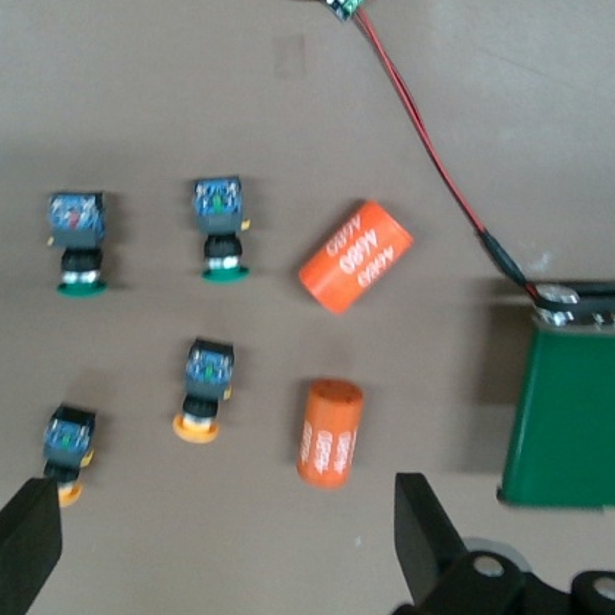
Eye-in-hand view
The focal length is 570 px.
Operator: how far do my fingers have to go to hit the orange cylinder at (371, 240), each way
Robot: right by 85mm, up by 64mm and forward by 252mm
